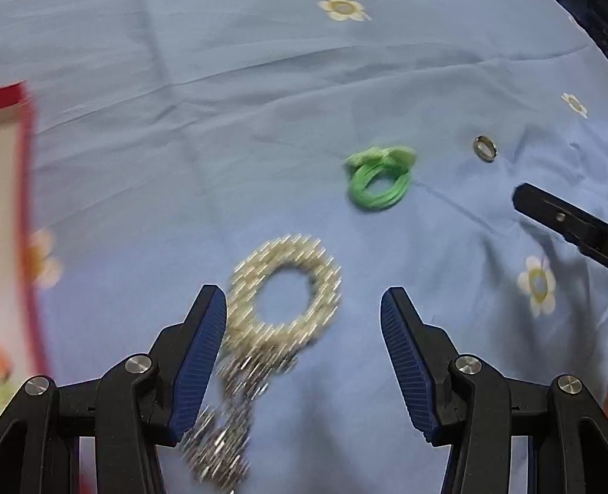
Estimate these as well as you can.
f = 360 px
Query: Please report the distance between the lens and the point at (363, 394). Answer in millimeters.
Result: around 180 mm
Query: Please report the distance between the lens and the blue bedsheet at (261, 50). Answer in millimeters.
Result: around 252 mm
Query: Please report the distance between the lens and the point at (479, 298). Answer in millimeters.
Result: around 217 mm
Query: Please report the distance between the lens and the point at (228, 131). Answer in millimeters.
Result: around 220 mm
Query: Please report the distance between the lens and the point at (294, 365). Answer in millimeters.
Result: around 178 mm
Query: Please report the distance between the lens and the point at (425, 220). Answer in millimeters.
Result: around 231 mm
